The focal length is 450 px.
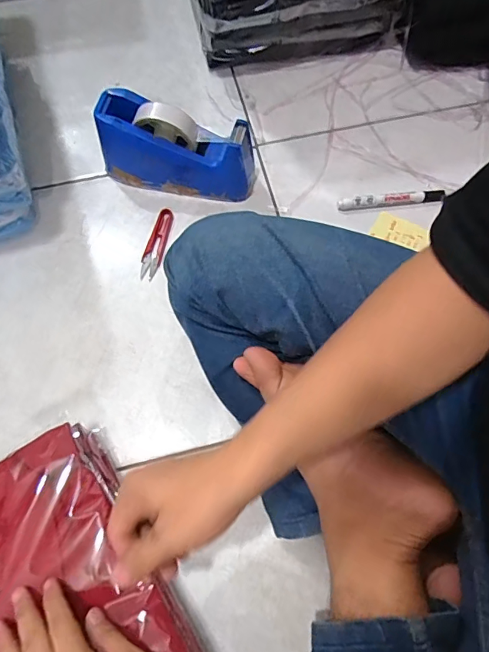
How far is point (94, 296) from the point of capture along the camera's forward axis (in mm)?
569

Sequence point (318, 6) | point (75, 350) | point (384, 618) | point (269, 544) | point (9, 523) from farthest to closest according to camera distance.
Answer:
point (318, 6) > point (75, 350) > point (269, 544) > point (9, 523) > point (384, 618)

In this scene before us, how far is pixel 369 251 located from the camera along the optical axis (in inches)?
17.20

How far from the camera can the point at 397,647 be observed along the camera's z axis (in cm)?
34.8

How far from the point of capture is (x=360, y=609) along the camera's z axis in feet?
1.206

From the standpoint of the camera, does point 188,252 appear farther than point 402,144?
No

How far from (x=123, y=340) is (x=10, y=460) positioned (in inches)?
7.04

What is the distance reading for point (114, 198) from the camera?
62.4 centimetres

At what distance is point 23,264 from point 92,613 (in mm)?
407

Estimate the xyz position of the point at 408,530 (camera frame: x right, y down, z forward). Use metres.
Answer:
(0.136, 0.170, 0.376)

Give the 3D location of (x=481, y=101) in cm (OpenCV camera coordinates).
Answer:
(35.8, -34.0, 68.4)

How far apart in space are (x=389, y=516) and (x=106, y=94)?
556mm

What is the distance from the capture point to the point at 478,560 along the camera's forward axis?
0.364m

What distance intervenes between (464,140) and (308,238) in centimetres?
39.6

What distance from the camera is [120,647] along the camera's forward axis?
1.192ft

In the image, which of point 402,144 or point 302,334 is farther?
point 402,144

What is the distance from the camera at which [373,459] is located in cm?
37.6

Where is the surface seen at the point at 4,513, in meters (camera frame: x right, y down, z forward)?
(-0.225, 0.176, 0.425)

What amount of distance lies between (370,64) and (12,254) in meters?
0.600

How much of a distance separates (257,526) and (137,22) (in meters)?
0.778

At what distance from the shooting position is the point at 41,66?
69.2 cm

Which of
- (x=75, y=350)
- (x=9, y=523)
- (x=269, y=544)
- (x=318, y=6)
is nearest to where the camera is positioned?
(x=9, y=523)

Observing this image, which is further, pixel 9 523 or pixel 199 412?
pixel 199 412
